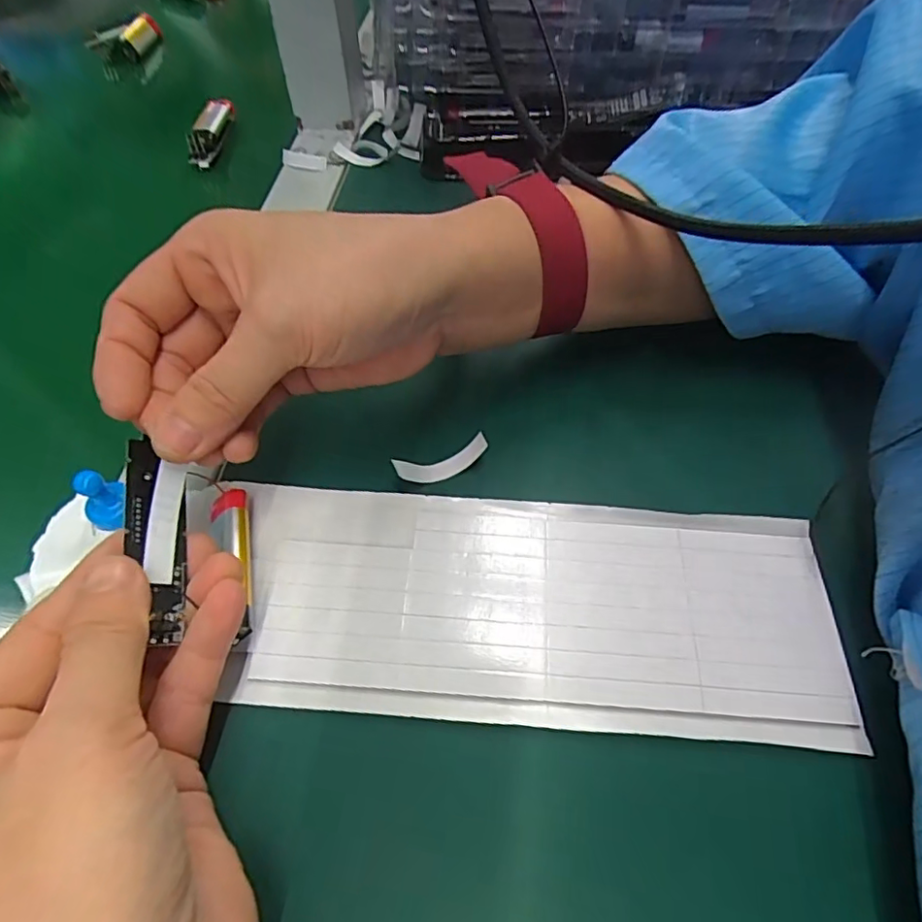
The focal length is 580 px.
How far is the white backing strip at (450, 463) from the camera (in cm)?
23.3
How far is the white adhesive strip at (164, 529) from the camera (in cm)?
17.8
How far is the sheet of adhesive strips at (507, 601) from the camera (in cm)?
20.2
